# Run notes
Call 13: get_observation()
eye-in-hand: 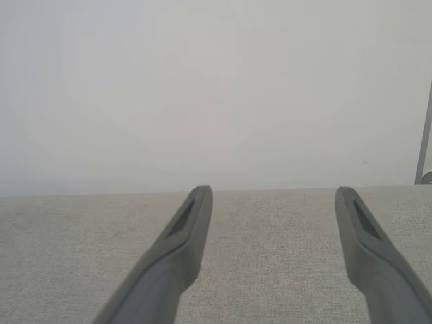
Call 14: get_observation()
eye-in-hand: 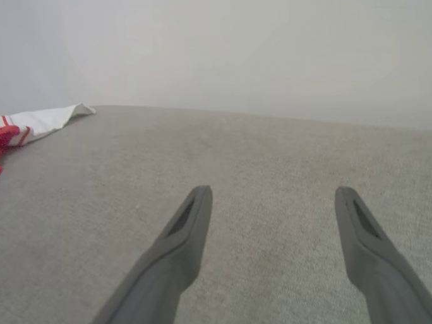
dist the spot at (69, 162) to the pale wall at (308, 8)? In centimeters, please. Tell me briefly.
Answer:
Around 35.2 cm, point to point.
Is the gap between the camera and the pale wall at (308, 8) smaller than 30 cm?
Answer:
no
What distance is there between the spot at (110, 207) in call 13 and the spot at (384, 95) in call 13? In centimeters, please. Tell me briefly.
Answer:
Close to 45.7 cm.
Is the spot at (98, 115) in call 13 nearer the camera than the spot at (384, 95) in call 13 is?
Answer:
no
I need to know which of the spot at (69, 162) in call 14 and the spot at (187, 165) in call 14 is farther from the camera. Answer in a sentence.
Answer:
My answer is the spot at (69, 162) in call 14.
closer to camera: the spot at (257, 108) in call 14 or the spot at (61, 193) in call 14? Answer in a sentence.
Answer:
That's the spot at (61, 193) in call 14.
